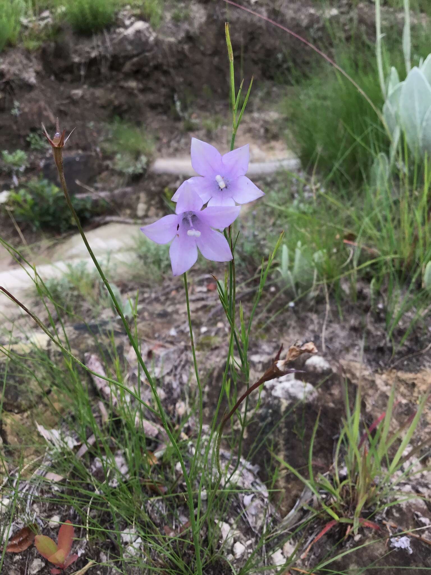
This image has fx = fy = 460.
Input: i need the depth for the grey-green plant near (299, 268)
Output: 42.2 cm
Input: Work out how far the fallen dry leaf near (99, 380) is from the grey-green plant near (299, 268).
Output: 20.3 cm
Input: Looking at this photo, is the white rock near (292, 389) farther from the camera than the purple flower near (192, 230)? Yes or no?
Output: yes
